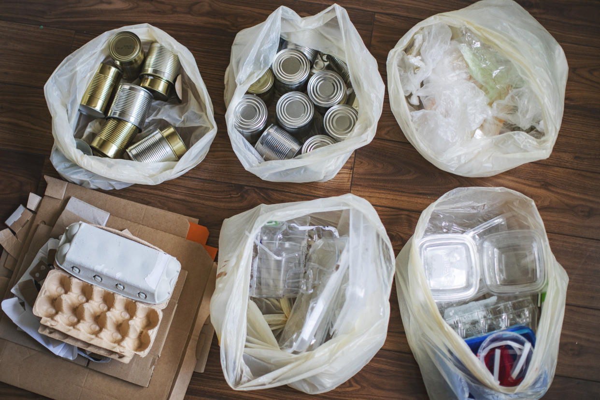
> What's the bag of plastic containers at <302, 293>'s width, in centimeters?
Looks like 37.1 cm.
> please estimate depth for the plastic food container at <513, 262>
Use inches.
Its depth is about 44.6 in.
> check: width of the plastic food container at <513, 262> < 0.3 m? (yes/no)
Yes
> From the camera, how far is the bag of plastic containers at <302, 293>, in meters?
Estimated at 1.077 m.
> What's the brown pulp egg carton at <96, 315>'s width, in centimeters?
My estimate is 10.8 cm.
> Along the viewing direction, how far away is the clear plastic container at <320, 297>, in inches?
Depth: 41.2 in.
